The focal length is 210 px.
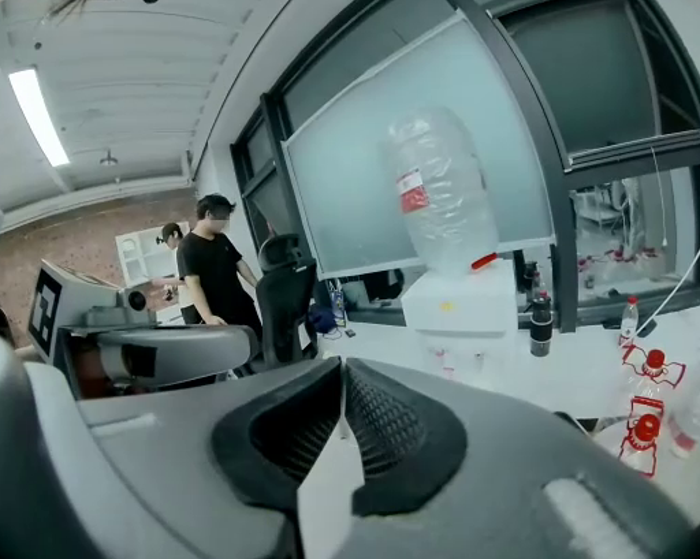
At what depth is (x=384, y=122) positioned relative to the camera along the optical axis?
982 mm

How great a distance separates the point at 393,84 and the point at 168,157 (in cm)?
308.0

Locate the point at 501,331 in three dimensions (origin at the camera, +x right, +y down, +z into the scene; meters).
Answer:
(0.356, 0.129, 0.427)

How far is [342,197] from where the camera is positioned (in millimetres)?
1360

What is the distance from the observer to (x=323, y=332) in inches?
61.41

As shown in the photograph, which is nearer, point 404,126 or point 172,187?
point 404,126

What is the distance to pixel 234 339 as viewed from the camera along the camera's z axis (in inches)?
4.54

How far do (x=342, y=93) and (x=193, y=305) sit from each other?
211.1cm

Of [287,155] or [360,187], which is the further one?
[287,155]

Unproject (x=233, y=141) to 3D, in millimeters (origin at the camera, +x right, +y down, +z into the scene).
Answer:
(-1446, -1683, 2008)

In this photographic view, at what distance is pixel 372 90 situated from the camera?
3.064 ft

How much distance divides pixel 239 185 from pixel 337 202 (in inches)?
61.48

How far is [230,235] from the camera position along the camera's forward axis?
2.104 meters

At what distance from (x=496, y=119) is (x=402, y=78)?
1.821 ft

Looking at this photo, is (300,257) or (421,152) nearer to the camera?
(421,152)

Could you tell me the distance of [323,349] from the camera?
1363mm

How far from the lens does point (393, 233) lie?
122.1 centimetres
